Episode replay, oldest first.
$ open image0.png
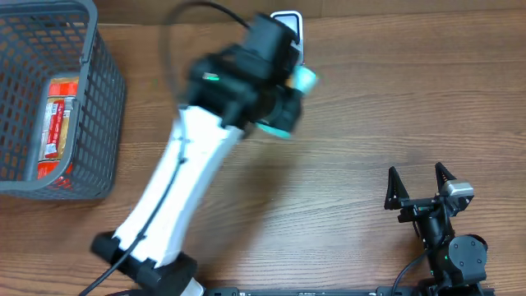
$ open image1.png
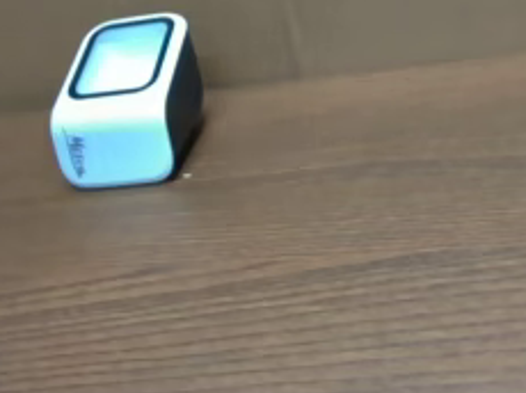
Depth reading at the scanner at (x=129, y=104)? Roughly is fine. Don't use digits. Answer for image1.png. fifty-two centimetres
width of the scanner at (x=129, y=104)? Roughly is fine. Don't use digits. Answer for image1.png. eleven centimetres
